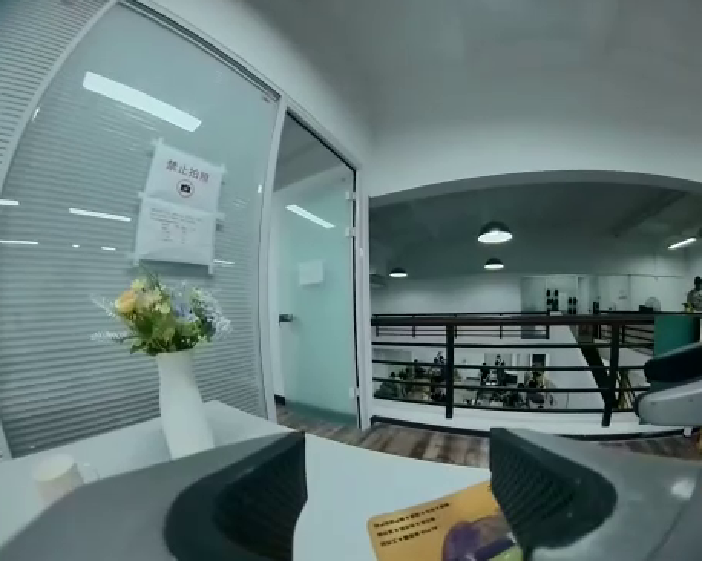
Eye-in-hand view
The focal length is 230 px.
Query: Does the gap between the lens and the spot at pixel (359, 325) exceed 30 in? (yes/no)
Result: yes
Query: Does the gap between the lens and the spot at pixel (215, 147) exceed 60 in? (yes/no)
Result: no
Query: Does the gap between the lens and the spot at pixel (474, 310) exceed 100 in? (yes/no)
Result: yes
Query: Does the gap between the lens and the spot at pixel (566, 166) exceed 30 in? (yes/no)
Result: yes
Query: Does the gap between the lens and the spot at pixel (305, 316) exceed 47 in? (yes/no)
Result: yes
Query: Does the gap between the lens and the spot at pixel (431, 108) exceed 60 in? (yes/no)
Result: yes
